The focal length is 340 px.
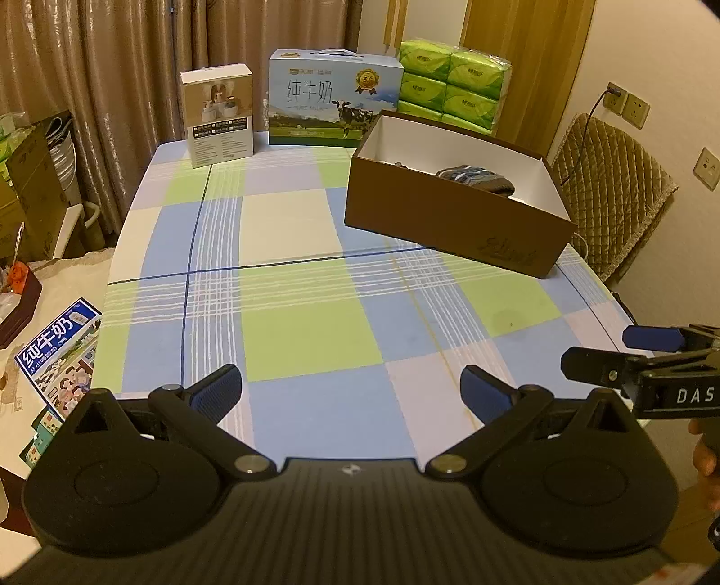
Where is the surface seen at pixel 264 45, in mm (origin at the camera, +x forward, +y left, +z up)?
(1135, 372, 1038)

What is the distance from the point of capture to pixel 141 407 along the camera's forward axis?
0.080 m

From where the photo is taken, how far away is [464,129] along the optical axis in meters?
0.572

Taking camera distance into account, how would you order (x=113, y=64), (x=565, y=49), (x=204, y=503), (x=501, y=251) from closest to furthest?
(x=204, y=503) < (x=501, y=251) < (x=565, y=49) < (x=113, y=64)

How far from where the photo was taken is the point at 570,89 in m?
0.824

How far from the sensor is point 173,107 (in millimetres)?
1190

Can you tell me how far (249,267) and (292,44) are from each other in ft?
4.289

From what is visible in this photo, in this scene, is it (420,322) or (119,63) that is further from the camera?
(119,63)

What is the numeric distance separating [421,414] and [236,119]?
0.590m

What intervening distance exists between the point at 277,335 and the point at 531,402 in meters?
0.318

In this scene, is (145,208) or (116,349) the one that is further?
(145,208)

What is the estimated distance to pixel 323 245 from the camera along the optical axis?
0.481 meters

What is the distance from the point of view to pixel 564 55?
0.717 meters

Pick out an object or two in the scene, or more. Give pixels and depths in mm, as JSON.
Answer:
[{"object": "brown open box", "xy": [455, 221], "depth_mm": 455}, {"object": "blue milk carton case", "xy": [333, 110], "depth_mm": 634}, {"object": "small white product box", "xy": [218, 117], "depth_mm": 541}, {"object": "checked tablecloth", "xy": [311, 288], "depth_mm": 423}, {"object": "quilted chair", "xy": [612, 203], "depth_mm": 754}]

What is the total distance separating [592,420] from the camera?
0.068 m

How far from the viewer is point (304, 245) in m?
0.476

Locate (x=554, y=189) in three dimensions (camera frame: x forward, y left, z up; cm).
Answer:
(49.1, -35.4, 17.0)

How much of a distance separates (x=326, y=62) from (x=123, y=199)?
4.577 ft
